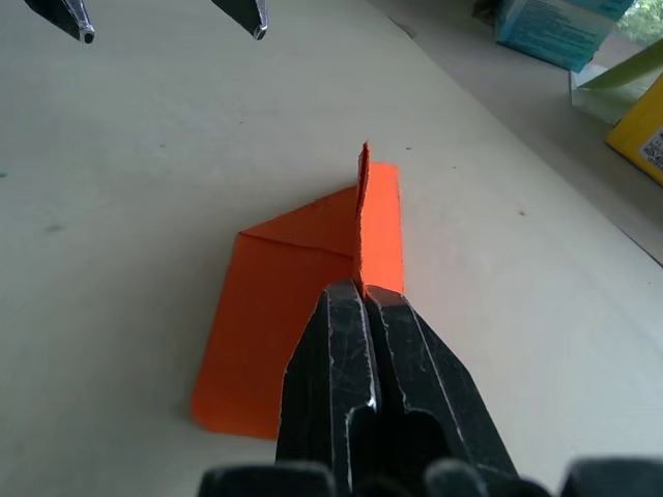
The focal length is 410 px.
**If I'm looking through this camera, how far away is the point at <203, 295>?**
The point at <203, 295> sits about 15 centimetres away.

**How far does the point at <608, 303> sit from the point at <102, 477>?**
About 21 centimetres, straight-line.

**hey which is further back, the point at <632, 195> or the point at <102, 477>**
the point at <632, 195>

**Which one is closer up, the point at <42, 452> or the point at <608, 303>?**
The point at <42, 452> is closer.

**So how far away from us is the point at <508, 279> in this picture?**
Depth: 19 centimetres.

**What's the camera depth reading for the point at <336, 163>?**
It's about 21 centimetres away.

